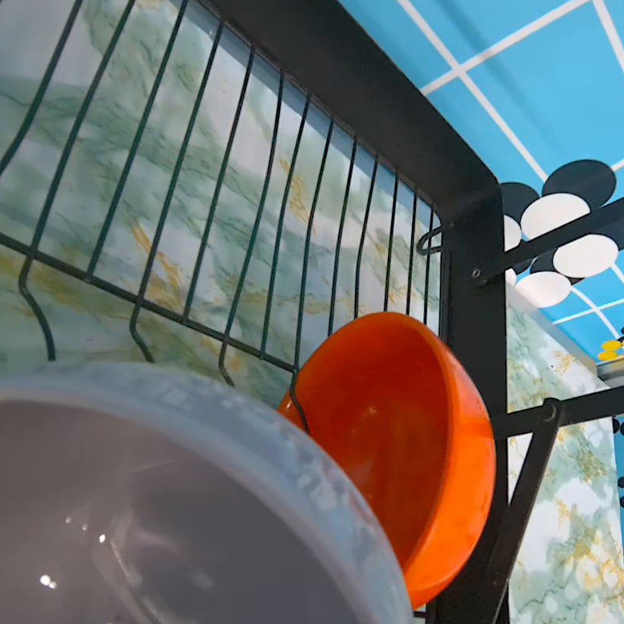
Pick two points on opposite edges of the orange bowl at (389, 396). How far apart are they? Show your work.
Physical span ≈ 9.9 cm
Edges: (342, 328), (474, 545)
Span in pixels = √((474 - 342)² + (545 - 328)²) = 254 px
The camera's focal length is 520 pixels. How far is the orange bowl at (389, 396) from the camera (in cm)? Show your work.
Distance from the camera = focal length × physical span / span in pixels = 520 × 9.9 / 254 = 20.3 cm
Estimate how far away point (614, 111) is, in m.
0.351
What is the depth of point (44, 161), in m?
0.201
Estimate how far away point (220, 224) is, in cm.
25.8
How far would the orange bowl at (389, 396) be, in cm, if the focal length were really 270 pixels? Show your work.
Distance from the camera = focal length × physical span / span in pixels = 270 × 9.9 / 254 = 10.5 cm
